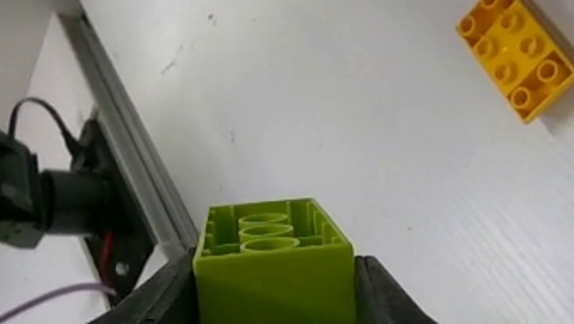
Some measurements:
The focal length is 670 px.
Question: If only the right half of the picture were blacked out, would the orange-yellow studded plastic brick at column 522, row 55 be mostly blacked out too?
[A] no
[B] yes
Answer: [B]

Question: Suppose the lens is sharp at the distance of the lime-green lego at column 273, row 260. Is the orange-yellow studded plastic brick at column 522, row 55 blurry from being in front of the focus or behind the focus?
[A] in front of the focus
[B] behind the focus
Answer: [B]

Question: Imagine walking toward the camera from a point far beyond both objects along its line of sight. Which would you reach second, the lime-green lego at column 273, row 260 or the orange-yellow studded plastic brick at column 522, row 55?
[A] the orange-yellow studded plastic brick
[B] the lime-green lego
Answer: [B]

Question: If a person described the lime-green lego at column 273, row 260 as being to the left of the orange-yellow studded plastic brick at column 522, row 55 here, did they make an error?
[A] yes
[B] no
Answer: [B]

